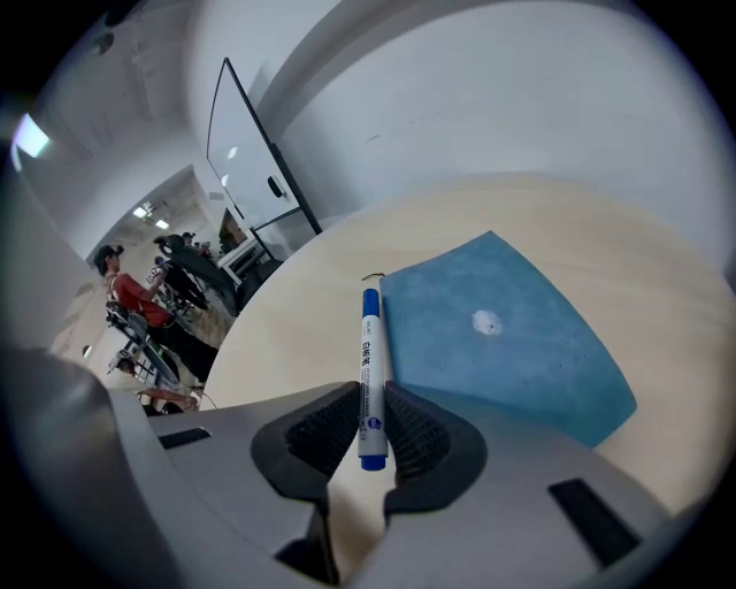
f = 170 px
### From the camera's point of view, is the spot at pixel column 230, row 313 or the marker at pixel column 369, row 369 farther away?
spot at pixel column 230, row 313

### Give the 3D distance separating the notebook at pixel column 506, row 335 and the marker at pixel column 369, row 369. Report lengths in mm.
104

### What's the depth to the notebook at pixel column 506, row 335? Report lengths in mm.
108

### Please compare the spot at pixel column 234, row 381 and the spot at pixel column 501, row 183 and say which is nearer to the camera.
spot at pixel column 234, row 381

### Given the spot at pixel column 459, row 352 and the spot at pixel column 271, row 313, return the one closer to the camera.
spot at pixel column 459, row 352

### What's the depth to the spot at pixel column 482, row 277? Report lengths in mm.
153

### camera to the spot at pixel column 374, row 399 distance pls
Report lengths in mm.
105

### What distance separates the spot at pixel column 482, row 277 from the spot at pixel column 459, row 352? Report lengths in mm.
83

